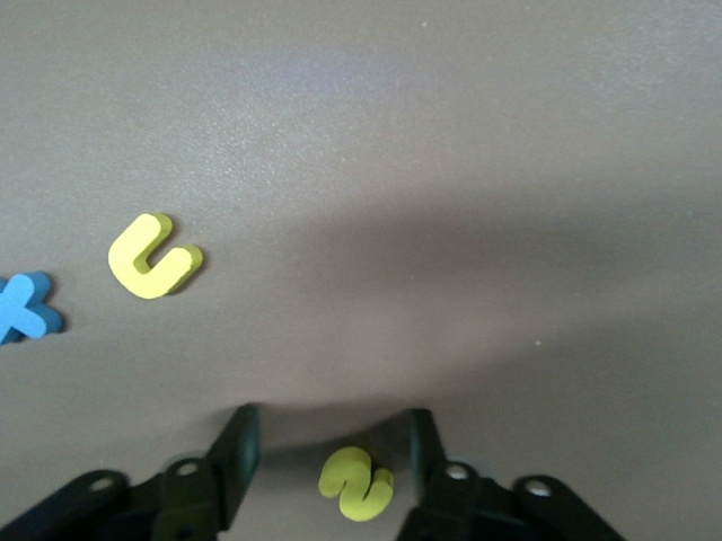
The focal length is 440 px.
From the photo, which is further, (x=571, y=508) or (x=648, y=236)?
(x=648, y=236)

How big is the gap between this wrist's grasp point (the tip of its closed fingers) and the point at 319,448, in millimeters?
10

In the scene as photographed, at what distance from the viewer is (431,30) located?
0.133 meters

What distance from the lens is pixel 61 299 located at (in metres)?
0.151

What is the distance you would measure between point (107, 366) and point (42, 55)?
0.105 meters

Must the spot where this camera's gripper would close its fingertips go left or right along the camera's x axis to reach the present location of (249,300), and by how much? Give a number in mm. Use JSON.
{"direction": "left", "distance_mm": 28}

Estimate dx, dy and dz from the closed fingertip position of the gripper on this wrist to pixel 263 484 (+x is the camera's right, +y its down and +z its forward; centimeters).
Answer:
(-2.6, 1.8, -0.4)

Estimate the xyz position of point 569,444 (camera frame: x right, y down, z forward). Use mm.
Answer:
(72, 61, 152)

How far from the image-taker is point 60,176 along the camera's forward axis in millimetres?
144

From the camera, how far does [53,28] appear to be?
0.451ft

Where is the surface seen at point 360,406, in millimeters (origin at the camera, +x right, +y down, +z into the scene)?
(-1, 47, 153)

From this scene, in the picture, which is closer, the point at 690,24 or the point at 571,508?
the point at 571,508

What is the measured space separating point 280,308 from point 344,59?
0.083 metres

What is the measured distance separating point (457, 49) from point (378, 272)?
74mm

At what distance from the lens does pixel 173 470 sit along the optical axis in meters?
0.114

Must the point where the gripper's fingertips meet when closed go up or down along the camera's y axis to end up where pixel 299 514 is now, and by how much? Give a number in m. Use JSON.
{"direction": "down", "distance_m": 0.030}

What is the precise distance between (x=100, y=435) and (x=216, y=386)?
49 millimetres

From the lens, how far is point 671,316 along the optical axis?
14.4cm

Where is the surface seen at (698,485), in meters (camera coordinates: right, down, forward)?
(0.118, 0.075, 0.153)

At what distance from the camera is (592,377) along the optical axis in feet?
0.486

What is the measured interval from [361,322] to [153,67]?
0.106 m

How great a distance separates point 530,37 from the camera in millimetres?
132

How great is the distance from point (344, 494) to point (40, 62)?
0.572 feet

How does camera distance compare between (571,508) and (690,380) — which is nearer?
(571,508)

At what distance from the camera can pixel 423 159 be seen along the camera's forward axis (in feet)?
0.456
